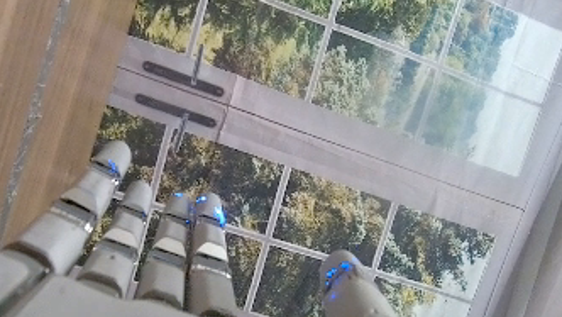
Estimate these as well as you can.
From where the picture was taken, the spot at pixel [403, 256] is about 67.4 cm away.
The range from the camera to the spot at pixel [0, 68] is 22.0 cm.
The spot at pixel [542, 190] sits 73.6 cm from the camera.
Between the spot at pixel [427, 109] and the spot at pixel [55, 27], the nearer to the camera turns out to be the spot at pixel [55, 27].
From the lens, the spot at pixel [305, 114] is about 62.4 cm away.
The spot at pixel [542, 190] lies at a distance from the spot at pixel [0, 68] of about 81.2 cm.
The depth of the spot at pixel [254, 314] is 60.0 cm.
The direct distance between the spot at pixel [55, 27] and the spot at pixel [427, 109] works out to 56.8 cm.
